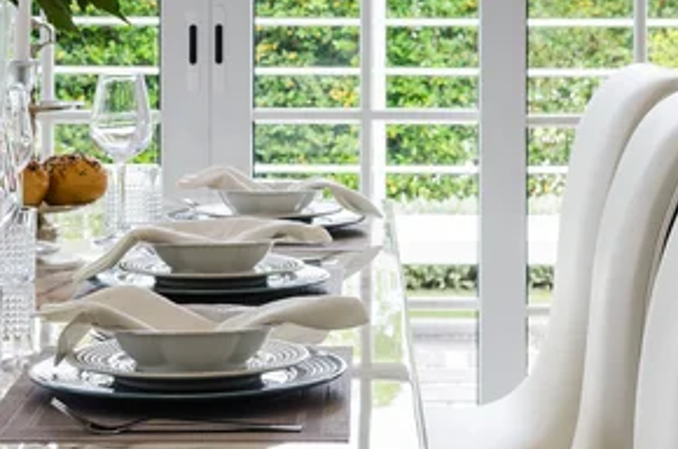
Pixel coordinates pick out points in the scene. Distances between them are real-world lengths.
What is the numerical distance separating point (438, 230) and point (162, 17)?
80 cm

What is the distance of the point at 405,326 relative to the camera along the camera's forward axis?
6.04 feet

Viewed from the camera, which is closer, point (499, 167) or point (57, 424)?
point (57, 424)

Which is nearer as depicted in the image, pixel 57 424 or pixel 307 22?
pixel 57 424

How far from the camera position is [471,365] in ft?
13.5

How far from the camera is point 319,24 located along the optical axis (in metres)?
4.05

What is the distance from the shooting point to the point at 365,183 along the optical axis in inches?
161

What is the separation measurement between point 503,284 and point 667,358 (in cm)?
247

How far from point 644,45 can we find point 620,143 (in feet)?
5.56

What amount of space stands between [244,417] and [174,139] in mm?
2711

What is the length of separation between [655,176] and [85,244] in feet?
3.13

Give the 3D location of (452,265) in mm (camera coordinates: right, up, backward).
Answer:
(262, -94, -4114)

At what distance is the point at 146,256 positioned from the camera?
228 centimetres

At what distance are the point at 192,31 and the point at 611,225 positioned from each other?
2041 mm

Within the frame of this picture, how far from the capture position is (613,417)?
1986 mm

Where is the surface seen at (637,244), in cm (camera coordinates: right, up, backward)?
(34, -2, -201)

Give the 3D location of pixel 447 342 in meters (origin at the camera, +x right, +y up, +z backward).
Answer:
(0.25, -0.27, -4.12)

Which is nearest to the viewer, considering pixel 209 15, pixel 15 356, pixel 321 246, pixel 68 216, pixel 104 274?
pixel 15 356

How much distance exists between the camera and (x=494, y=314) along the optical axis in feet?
13.4

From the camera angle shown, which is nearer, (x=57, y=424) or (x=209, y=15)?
(x=57, y=424)

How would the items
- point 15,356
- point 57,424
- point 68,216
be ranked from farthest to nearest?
point 68,216 → point 15,356 → point 57,424

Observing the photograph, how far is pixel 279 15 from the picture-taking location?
4.04 metres

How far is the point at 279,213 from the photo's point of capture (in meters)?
2.74
